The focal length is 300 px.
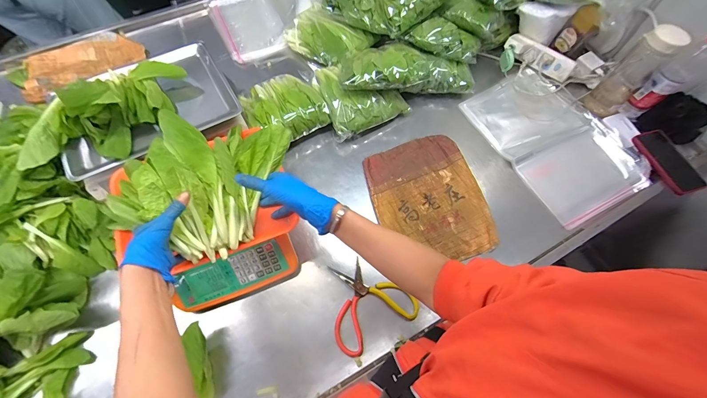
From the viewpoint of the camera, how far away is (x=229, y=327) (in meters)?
0.57

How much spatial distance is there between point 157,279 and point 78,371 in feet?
1.20

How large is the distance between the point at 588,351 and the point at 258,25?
1010 millimetres

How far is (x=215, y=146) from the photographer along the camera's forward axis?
0.51 metres

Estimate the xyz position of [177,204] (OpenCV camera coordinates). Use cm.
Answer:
(-25.1, 0.7, 43.3)

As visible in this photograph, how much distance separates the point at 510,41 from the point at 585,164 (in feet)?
1.21

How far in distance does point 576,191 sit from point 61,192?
1083mm

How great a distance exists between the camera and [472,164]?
2.352 ft

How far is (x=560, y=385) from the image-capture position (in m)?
0.20

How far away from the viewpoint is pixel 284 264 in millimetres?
579

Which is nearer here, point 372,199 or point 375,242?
point 375,242

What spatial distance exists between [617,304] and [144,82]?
795mm

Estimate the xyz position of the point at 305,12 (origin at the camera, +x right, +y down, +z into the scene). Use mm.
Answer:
(-134, -521, 850)

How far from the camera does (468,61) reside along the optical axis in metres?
0.74

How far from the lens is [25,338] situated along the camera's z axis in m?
0.53

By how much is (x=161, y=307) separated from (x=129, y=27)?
90.4cm

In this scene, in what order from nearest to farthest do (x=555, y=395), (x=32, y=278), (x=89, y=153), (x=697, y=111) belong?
(x=555, y=395) < (x=32, y=278) < (x=89, y=153) < (x=697, y=111)

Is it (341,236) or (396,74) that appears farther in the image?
(396,74)

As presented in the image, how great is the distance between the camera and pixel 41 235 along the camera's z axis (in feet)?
1.81

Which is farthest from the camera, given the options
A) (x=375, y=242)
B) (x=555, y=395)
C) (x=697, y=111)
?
(x=697, y=111)

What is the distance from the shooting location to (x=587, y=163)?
0.71m

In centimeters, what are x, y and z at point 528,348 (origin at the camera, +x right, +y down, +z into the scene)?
(13.3, 11.3, 23.0)

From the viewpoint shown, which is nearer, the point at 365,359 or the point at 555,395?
the point at 555,395
